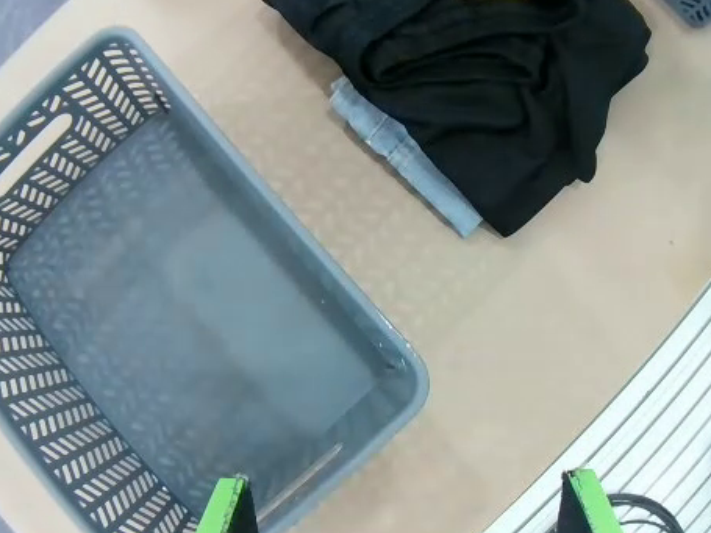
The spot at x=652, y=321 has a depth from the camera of 43 centimetres.
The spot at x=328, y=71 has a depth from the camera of 44 centimetres.
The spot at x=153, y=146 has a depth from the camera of 43 centimetres.
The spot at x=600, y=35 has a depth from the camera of 38 centimetres.
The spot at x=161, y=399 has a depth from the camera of 41 centimetres.
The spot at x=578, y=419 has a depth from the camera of 42 centimetres.
